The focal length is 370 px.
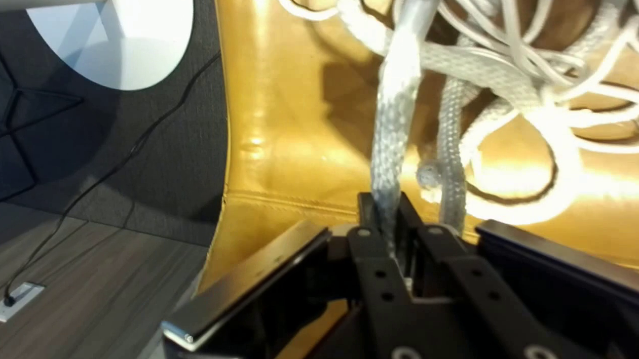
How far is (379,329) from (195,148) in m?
1.320

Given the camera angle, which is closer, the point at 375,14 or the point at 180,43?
the point at 375,14

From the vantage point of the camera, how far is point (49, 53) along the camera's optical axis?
4.200ft

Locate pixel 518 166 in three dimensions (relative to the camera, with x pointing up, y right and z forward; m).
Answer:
(0.011, 0.170, 0.318)

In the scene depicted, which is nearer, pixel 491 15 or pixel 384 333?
pixel 384 333

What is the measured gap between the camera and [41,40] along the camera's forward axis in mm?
1262

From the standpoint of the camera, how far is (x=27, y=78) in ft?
4.434

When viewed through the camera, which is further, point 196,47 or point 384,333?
point 196,47

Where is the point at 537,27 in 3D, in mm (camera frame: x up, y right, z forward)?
(104, 148, 253)

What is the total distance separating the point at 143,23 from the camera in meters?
1.128

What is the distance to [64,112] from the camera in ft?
4.528

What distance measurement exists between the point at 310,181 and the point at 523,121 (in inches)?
7.46

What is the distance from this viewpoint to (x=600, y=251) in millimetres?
323

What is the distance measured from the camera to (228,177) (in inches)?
14.79

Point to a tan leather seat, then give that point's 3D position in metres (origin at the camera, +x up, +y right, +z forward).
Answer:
(289, 133), at (0.043, -0.029, 0.350)

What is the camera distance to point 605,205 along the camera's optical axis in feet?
1.023

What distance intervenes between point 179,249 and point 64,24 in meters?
0.874

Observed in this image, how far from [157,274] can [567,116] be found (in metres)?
1.386
